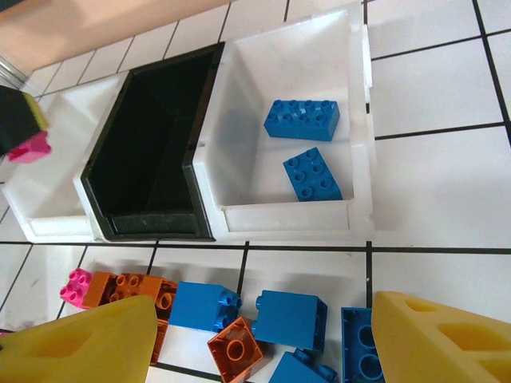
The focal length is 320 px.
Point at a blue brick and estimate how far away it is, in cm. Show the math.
Pixel: (309, 175)
Edges: (294, 189), (330, 172)
Size in the image = √((330 - 294)² + (189 - 172)²) = 40 px
Physical size ≈ 3.1 cm
Distance from the camera = focal length · physical size / size in the image = 320 · 3.1 / 40 = 24.8 cm
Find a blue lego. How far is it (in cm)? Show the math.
Pixel: (306, 120)
Edges: (267, 118), (338, 121)
Size in the image = √((338 - 267)² + (121 - 118)²) = 71 px
Physical size ≈ 6.5 cm
Distance from the camera = focal length · physical size / size in the image = 320 · 6.5 / 71 = 29.3 cm
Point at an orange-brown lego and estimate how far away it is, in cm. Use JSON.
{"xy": [238, 355], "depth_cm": 21.2}
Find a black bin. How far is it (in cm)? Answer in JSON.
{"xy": [139, 181], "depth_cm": 33.1}
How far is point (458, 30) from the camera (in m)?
0.29
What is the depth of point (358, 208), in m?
0.20
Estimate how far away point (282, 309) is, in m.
0.20
